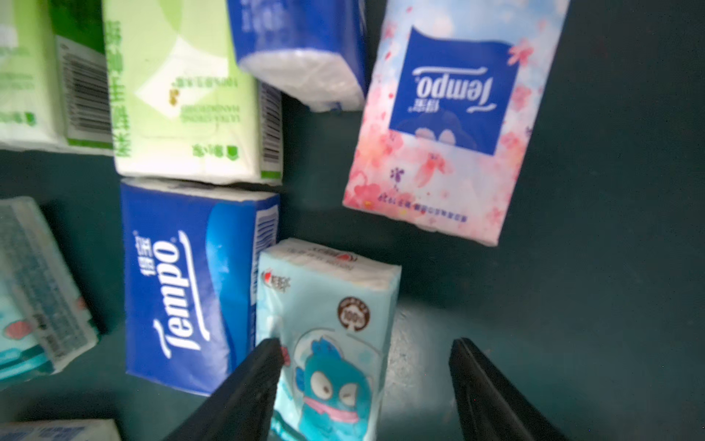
how much up/down does the arm need to go, in the end effector's frame, to face the box @ x=199, y=232 straight on
No need to be exact. Answer in a sentence.
In the tool frame, the up-or-down offset from the tool line to the box @ x=199, y=232 is 5 centimeters up.
how much up/down does the arm need to go, in the end effector's frame, to face the light blue cartoon packet @ x=326, y=293 straight on
No need to be exact. Answer in a sentence.
In the tool frame, the up-or-down offset from the tool line to the light blue cartoon packet @ x=326, y=293 is 3 centimeters up.
Where along the depth axis is the light blue cartoon packet @ x=326, y=293, counting from the camera? No need to be exact. Answer in a sentence.
The estimated depth of the light blue cartoon packet @ x=326, y=293 from the camera is 8 centimeters.
